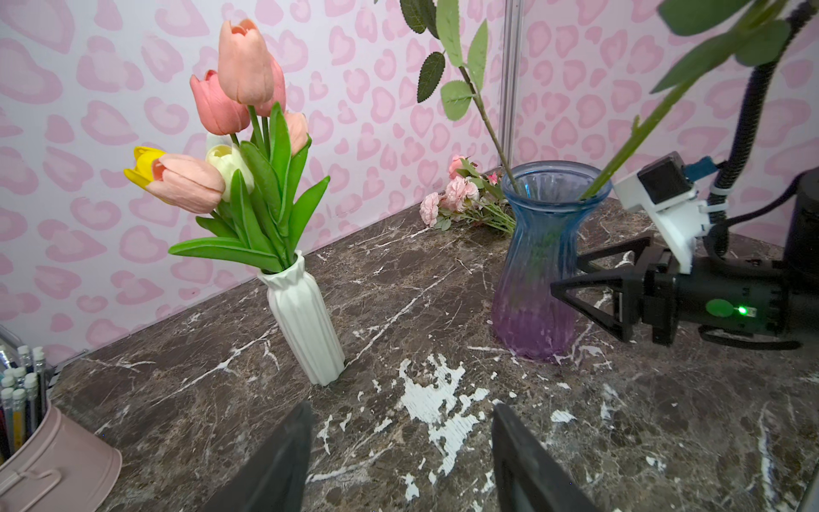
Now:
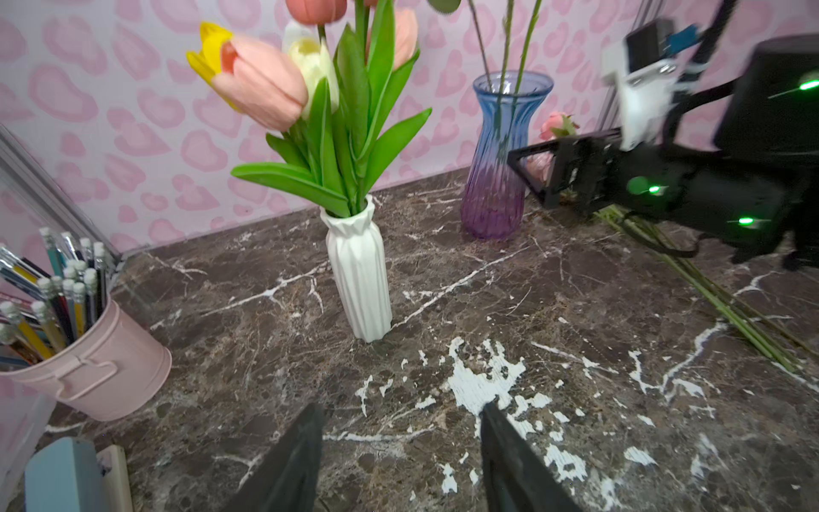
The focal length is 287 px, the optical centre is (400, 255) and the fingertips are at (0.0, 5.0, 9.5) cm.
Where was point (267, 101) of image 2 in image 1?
[191, 194]
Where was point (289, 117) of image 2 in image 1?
[211, 202]
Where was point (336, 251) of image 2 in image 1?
[276, 304]
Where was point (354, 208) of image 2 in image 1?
[286, 263]
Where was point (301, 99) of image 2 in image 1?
[219, 188]
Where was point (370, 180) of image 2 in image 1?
[294, 237]
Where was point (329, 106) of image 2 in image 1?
[245, 188]
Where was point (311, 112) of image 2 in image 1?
[231, 194]
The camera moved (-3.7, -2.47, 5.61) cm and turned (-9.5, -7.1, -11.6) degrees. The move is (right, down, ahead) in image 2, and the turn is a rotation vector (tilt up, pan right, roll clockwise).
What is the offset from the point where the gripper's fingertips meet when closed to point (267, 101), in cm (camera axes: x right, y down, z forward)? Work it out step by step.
In image 1: (191, 194)
Lens distortion: small
Corrected for the turn = (191, 194) rotated by (9.5, 7.1, 11.6) degrees = (251, 111)
Disparity in x = 251 - 267 = -16 px
Pixels from centre = 251 - 400 = -149 px
Depth = (focal length · move right - pixels from centre · move ahead) / disparity = (287 · (-3.7) - (-149) · 5.61) / (-16) = (-1061.9 - (-835.89)) / (-16) = -226.01 / (-16) = 14.1 cm
Right of the camera ≈ -6.5 cm
Down from the camera ≈ -7.0 cm
From the fingertips = (right, down, depth) - fingertips = (-6.5, -7.0, 14.1) - (0.0, 5.0, 9.5) = (-6.5, -12.0, 4.6) cm
Between the fingers? no
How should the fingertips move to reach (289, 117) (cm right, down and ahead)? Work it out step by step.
In image 1: (211, 202)
Lens distortion: small
Corrected for the turn = (211, 202) rotated by (9.5, 7.1, 11.6) degrees = (268, 123)
Disparity in x = 268 - 289 = -21 px
Pixels from centre = 268 - 400 = -132 px
Depth = (focal length · move right - pixels from centre · move ahead) / disparity = (287 · (-3.7) - (-132) · 5.61) / (-21) = (-1061.9 - (-740.52)) / (-21) = -321.38 / (-21) = 15.3 cm
Right of the camera ≈ -5.9 cm
Down from the camera ≈ -6.8 cm
From the fingertips = (right, down, depth) - fingertips = (-5.9, -6.8, 15.3) - (0.0, 5.0, 9.5) = (-5.9, -11.8, 5.8) cm
Between the fingers? no
